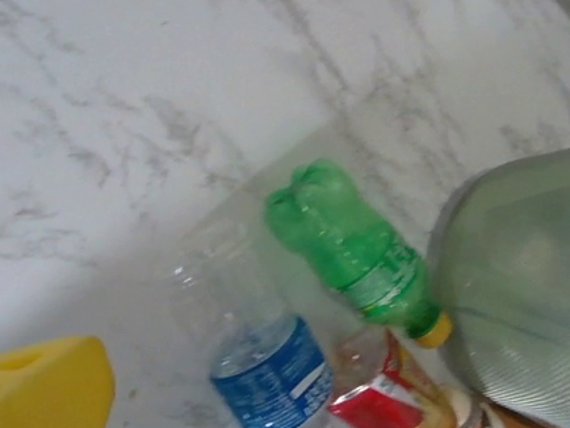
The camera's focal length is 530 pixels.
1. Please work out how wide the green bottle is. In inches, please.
2.1 in.
